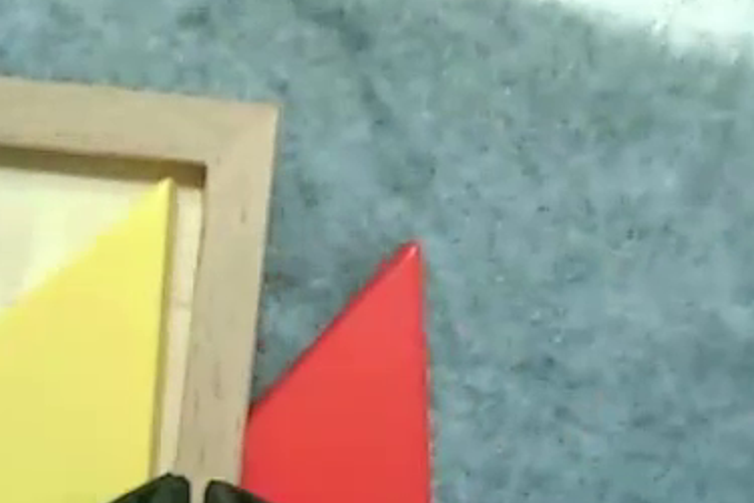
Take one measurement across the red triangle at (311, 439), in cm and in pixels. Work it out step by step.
Real size ≈ 2.9 cm
Edges: (244, 442), (431, 435)
Size in pixels = √((431 − 244)² + (442 − 435)²) = 187 px
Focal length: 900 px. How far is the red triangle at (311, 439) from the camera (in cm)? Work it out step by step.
Distance = focal length × real size ÷ size in pixels = 900 × 2.9 ÷ 187 = 14.0 cm
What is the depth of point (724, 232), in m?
0.145
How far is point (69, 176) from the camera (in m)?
0.141
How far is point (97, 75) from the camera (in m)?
0.144
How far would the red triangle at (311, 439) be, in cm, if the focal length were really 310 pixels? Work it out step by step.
Distance = focal length × real size ÷ size in pixels = 310 × 2.9 ÷ 187 = 4.8 cm
